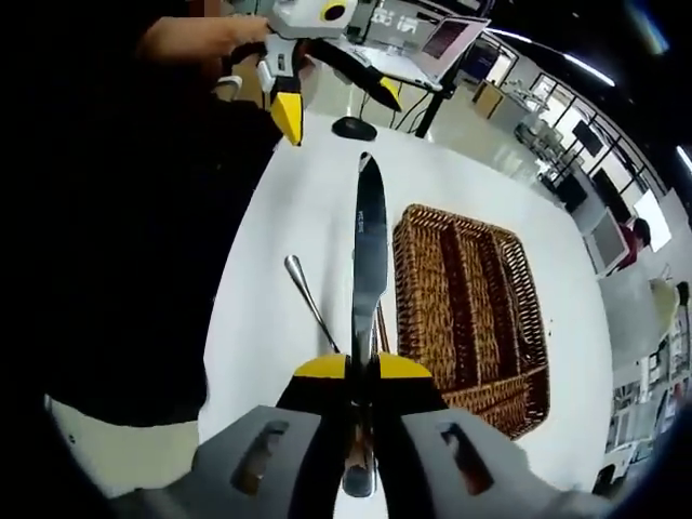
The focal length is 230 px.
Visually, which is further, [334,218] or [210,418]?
[334,218]

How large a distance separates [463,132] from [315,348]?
3.661 meters

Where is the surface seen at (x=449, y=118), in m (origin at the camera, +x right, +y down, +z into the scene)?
(1.470, -2.155, 3.012)

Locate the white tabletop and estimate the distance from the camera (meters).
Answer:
(281, 207), 0.322 meters

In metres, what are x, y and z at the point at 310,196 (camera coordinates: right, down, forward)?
(-0.074, -0.088, 0.346)

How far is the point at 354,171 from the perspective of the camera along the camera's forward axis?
402 mm

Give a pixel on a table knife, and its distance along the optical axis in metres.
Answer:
[369, 254], 0.126 metres

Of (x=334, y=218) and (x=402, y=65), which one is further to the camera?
(x=402, y=65)

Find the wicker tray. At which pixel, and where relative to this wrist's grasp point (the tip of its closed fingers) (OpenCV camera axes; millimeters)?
(509, 406), offset (230, 190, 111)

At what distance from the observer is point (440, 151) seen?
0.539 metres

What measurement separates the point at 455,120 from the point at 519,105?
6.727ft

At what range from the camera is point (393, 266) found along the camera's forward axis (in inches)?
12.58

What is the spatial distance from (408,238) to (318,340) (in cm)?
16.8

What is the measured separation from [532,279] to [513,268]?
5.2 cm

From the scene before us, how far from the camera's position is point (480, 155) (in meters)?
2.630

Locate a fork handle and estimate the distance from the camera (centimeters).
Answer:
(307, 292), 26.6 centimeters

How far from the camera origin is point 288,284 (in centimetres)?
26.7

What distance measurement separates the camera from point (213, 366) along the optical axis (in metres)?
0.192

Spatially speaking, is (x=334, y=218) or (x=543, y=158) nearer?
(x=334, y=218)

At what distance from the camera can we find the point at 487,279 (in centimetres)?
34.1

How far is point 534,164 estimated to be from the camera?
3.537 metres
